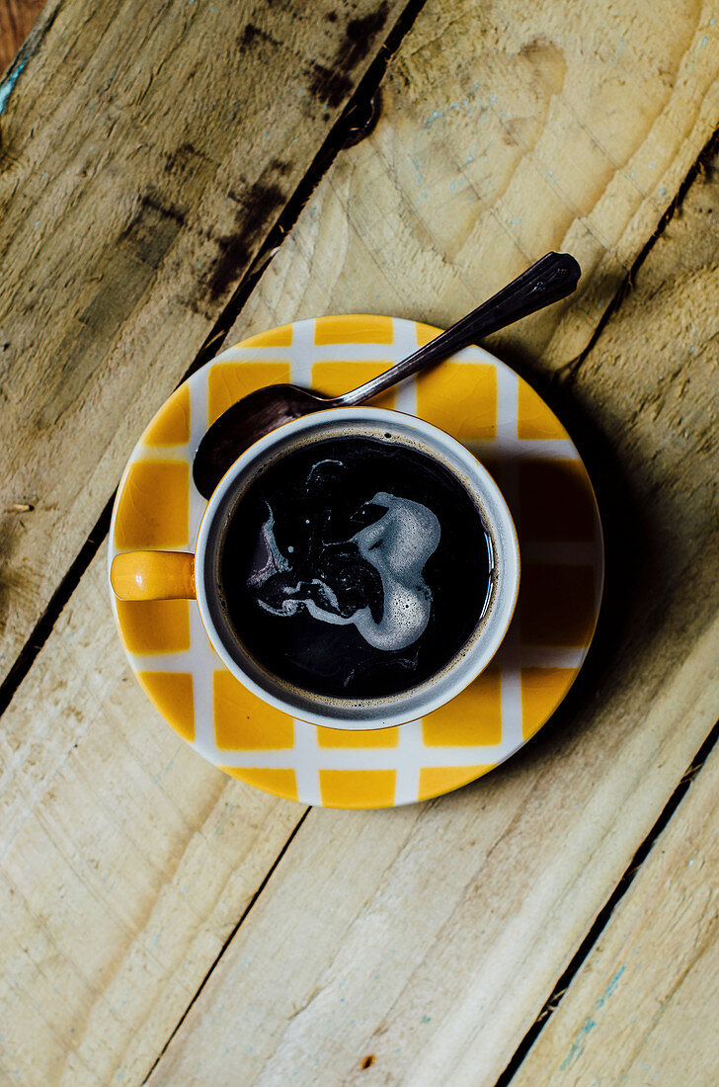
What's the range from the camera to the cup rim @ 475,643?
Answer: 289 mm
How long is the metal spoon @ 439,348 from one end to the other?
Answer: 132 mm
the saucer @ 530,632, width
Answer: 150 mm
Judging by the image, how wide do you think the cup rim @ 475,643 is?
Answer: 89 mm
